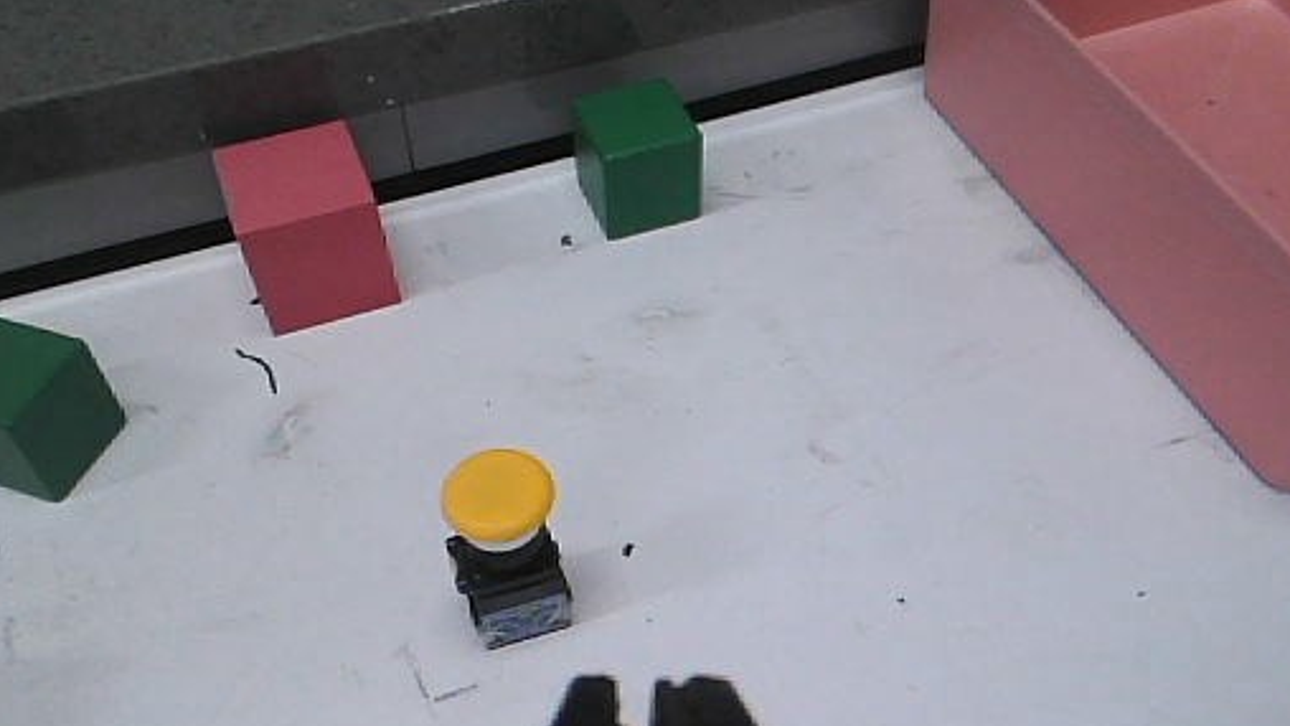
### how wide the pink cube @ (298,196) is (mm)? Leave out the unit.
56

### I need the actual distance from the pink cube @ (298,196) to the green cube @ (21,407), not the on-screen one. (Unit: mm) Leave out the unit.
138

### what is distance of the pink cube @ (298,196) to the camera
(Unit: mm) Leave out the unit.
525

